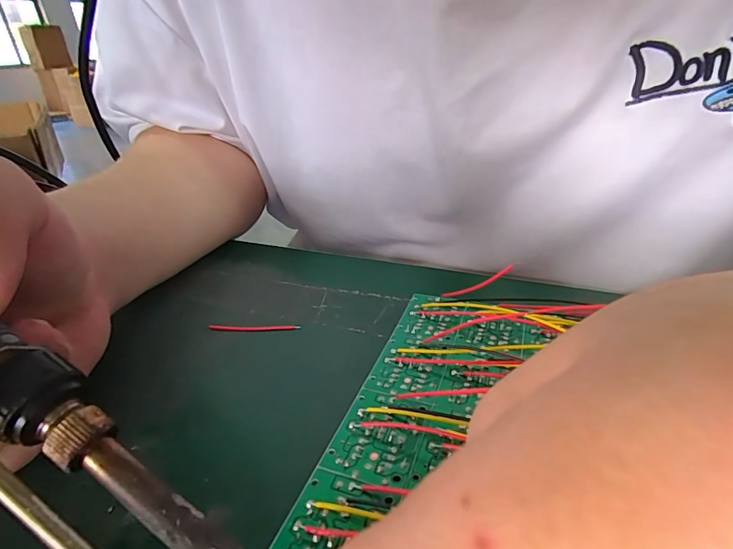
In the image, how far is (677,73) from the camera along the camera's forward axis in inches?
7.14

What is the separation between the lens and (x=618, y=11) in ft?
0.588

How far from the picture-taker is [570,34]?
189mm

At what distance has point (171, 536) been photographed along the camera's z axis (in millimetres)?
90

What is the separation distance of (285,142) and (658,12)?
0.665ft

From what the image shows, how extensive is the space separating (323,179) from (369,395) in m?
0.179

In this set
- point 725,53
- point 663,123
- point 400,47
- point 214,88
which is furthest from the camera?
point 214,88

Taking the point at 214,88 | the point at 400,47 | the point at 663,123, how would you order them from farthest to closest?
1. the point at 214,88
2. the point at 400,47
3. the point at 663,123

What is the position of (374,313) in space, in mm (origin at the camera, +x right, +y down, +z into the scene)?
(4, 20, 224)

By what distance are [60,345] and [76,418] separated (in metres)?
0.038

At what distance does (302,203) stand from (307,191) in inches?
0.61

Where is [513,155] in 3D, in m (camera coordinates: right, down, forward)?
(0.076, -0.062, 0.224)

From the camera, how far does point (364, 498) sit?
11.4cm

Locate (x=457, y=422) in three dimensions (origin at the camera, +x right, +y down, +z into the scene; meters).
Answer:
(0.029, 0.047, 0.136)

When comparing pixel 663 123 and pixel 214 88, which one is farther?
pixel 214 88

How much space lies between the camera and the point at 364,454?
0.127m

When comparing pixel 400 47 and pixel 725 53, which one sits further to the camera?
pixel 400 47

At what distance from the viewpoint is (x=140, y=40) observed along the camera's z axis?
28.2 cm

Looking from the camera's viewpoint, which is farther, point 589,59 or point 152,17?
point 152,17

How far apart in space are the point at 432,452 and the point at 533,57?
0.580ft

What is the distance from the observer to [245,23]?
241 millimetres

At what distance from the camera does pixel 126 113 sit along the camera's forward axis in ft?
1.071

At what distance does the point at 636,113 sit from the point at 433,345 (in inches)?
5.59
